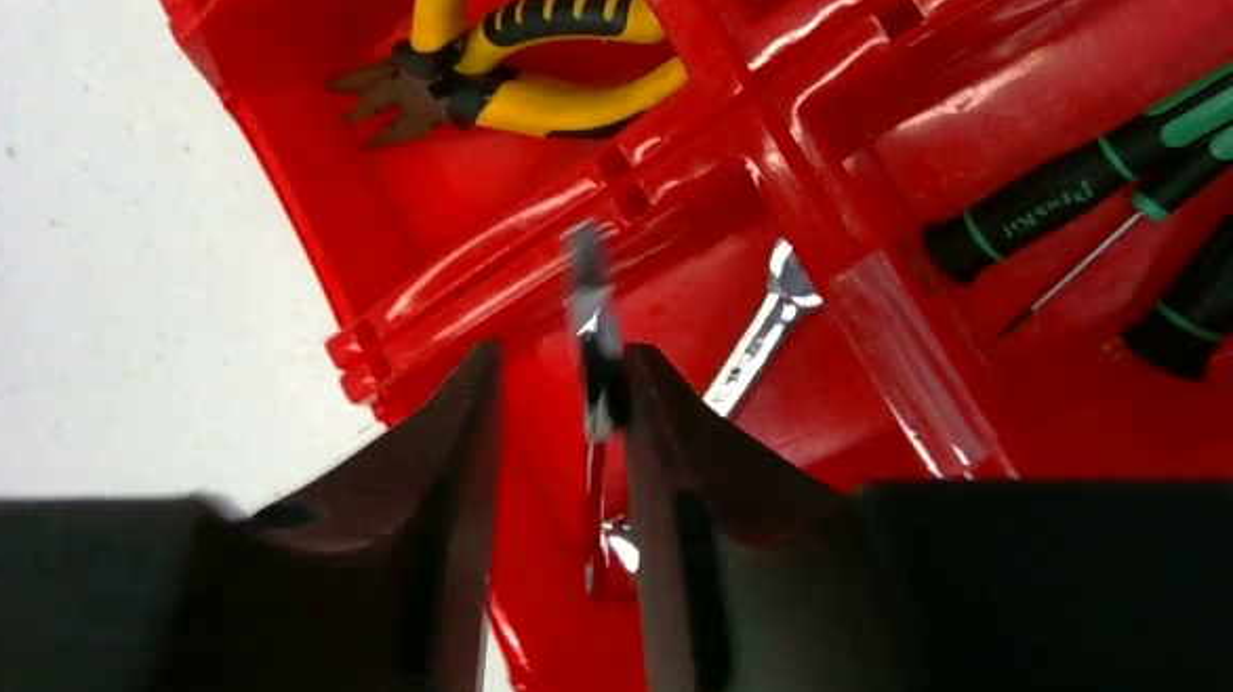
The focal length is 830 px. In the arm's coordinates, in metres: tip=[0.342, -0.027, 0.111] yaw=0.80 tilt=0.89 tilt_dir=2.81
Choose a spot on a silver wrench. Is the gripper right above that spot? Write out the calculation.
Silver wrench: at (596, 337)
Spot straight below the gripper: (743, 289)
Offset right in the image ~ 0.008 m (measured parallel to the ground, though from here the point appears left of the landing spot)
Offset up in the image ~ 0.006 m (measured parallel to the ground, though from here the point appears below the landing spot)
Image right, in the arm's axes = (cos(yaw), sin(yaw)) = (cos(0.80), sin(0.80)) = (0.697, 0.717)
Image up, in the arm's axes = (-sin(yaw), cos(yaw)) = (-0.717, 0.697)
Move = offset right * image right + offset up * image up = 0.008 * (0.697, 0.717) + 0.006 * (-0.717, 0.697) = (0.001, 0.010) m
New position = tip + move = (0.342, -0.027) + (0.001, 0.010) = (0.343, -0.017) m
Distance to move = sqrt(0.001**2 + 0.010**2) = 0.010 m
Lined up (within 0.02 m)? 0.010 < 0.02, so yes
